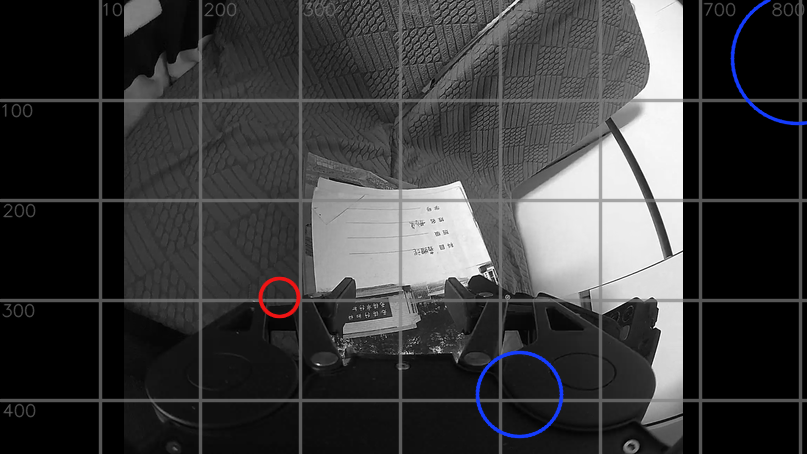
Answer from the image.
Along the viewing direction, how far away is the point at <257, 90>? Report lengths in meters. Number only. 0.290
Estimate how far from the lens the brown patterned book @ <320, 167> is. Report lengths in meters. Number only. 0.307
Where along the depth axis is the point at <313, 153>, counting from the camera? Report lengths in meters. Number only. 0.314
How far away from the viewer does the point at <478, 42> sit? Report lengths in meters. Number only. 0.308
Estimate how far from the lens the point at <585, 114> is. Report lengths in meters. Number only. 0.418
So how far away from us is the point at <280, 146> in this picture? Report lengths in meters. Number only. 0.288
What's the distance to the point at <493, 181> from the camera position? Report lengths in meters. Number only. 0.586
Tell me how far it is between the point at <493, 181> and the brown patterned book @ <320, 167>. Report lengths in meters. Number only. 0.421
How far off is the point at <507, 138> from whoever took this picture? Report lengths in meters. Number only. 0.483
